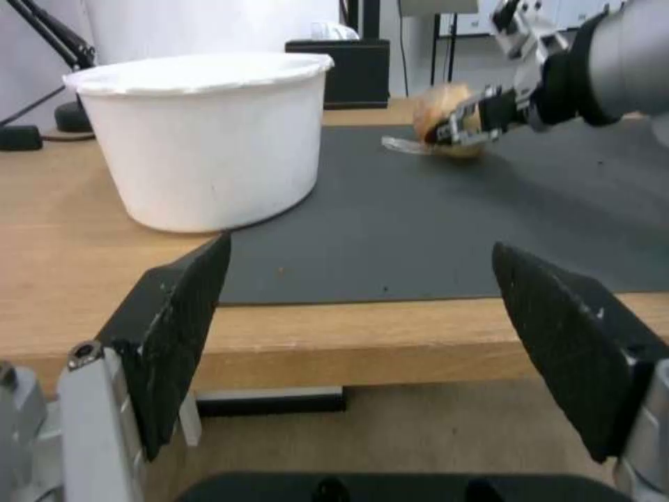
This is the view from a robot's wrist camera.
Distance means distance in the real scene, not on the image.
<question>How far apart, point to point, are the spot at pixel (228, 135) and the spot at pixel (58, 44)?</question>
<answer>about 21.6 in</answer>
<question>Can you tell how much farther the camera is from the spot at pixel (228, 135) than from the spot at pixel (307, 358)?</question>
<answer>about 2.1 in</answer>
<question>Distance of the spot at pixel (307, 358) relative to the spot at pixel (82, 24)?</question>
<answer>about 32.1 in</answer>
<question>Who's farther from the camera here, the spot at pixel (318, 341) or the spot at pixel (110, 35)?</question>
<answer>the spot at pixel (110, 35)</answer>
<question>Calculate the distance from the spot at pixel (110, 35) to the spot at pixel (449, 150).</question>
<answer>about 29.9 in</answer>
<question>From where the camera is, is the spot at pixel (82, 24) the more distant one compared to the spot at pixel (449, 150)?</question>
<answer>yes</answer>
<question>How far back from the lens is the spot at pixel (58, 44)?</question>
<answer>about 22.3 in</answer>
